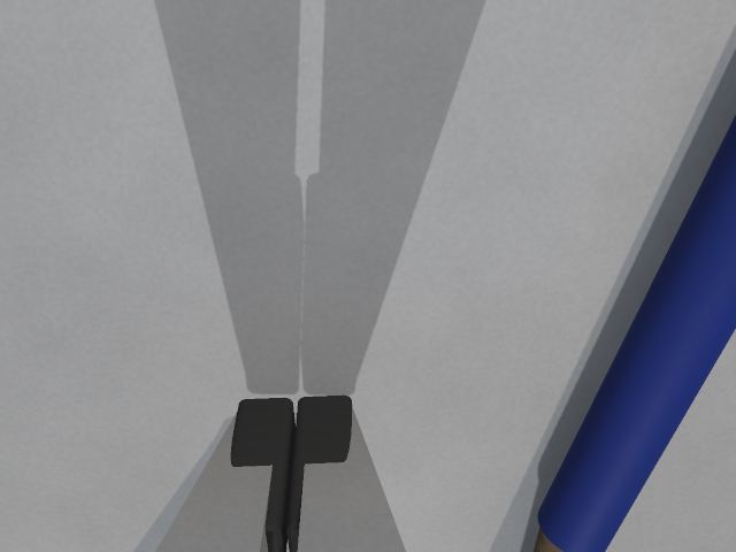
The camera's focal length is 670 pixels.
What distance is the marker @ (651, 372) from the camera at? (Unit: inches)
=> Approx. 3.7 in
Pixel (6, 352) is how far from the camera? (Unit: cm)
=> Approx. 10.5 cm
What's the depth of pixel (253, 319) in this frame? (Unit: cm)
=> Approx. 10.2 cm
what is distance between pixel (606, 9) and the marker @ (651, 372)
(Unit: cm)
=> Approx. 4.9 cm
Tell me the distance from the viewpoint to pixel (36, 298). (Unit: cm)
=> Approx. 10.0 cm
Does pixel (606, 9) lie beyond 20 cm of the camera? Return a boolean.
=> False
